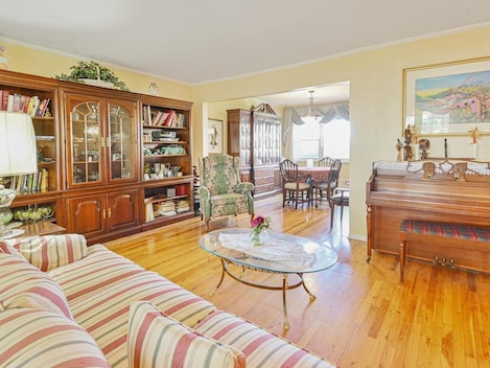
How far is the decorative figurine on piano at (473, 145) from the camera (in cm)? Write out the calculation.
Edges: (474, 127), (477, 158)
Real size ~ 32.6 cm
Size in the image = sqrt((477 - 474)**2 + (158 - 127)**2) = 31 px
Focal length ~ 270 px
Distance from the camera = focal length * real size / size in the image = 270 * 32.6 / 31 = 283.9 cm
